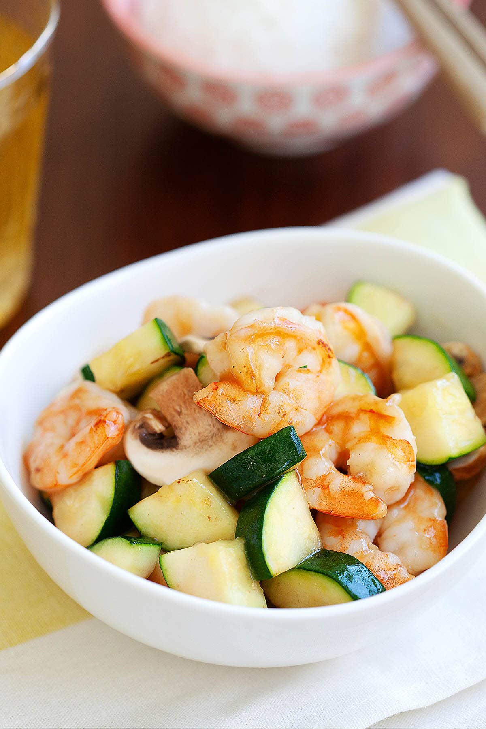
camera range to the sliced mushroom at (186, 439) - 36.5 cm
required jaw opening for the sliced mushroom at (186, 439) - 4.0 cm
estimated width of the cooked shrimp at (271, 372) - 3.8 cm
